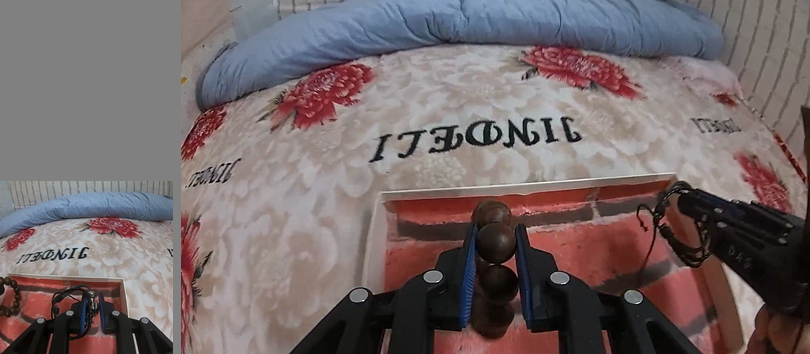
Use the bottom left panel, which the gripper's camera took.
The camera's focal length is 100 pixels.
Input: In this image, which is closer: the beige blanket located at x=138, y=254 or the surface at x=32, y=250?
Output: The beige blanket located at x=138, y=254.
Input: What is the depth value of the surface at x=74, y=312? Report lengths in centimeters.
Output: 7.7 cm.
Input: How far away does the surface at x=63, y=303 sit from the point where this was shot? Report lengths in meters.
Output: 0.188 m.
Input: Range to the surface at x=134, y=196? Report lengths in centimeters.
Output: 46.0 cm.
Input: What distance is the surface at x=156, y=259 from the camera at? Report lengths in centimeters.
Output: 24.2 cm.
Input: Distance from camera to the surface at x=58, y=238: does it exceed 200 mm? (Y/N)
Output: Y.
